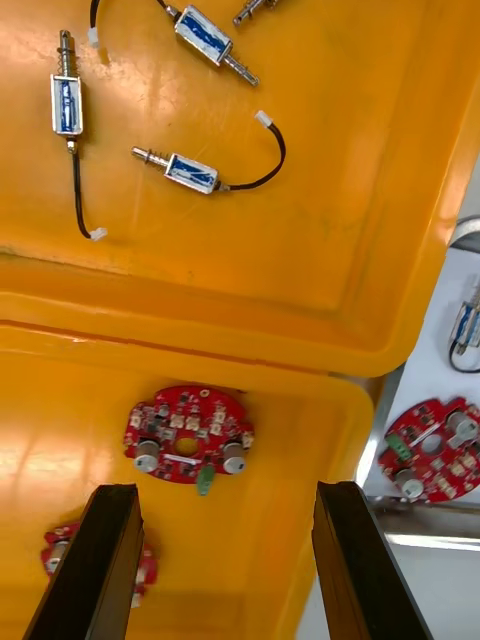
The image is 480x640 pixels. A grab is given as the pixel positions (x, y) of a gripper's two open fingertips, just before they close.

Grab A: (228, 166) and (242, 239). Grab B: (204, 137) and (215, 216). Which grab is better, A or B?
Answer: B

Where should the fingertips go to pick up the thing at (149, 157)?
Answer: [[200, 136], [220, 211]]

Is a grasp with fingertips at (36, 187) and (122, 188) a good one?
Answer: No

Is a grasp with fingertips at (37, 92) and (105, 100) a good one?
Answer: Yes

